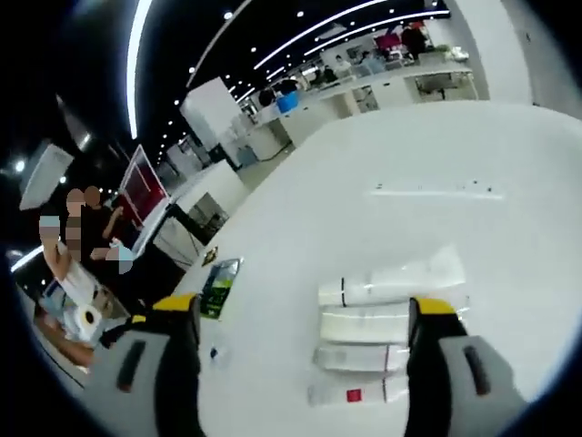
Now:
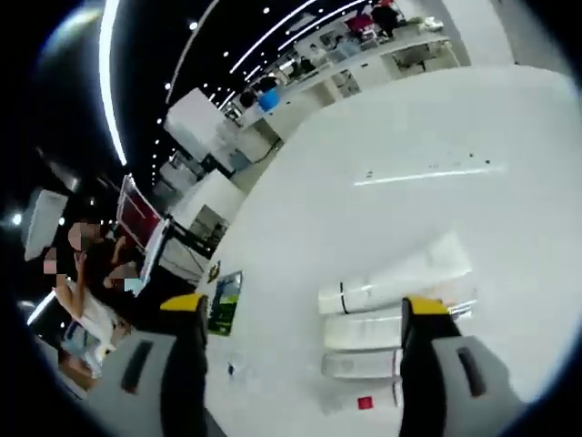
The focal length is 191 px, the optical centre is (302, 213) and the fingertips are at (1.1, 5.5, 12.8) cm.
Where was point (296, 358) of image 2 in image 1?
[288, 347]
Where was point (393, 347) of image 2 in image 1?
[388, 342]
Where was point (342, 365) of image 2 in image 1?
[335, 356]
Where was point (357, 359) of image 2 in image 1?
[351, 351]
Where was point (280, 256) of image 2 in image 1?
[279, 247]
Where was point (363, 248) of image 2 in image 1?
[363, 249]
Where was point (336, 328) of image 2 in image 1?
[333, 320]
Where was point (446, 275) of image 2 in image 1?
[442, 283]
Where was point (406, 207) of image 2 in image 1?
[408, 217]
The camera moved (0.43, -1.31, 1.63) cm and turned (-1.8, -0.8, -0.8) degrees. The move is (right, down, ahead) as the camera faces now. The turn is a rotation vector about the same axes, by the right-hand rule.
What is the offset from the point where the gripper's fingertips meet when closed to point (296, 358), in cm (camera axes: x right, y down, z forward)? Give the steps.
In image 1: (288, 347)
Lens distortion: too large to triangulate
Estimated depth ≈ 20.0 cm
Right of the camera ≈ -0.7 cm
Down from the camera ≈ 19.1 cm
From the fingertips = (right, down, depth) − fingertips = (-0.7, 19.1, 20.0) − (1.1, 5.5, 12.8) = (-1.8, 13.6, 7.2) cm
Between the fingers? no
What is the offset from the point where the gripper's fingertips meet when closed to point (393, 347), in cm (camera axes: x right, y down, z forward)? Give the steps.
In image 1: (388, 342)
Lens distortion: too large to triangulate
Estimated depth ≈ 14.1 cm
Right of the camera ≈ 9.2 cm
Down from the camera ≈ 13.4 cm
From the fingertips = (right, down, depth) − fingertips = (9.2, 13.4, 14.1) − (1.1, 5.5, 12.8) = (8.1, 7.9, 1.3) cm
Between the fingers? no
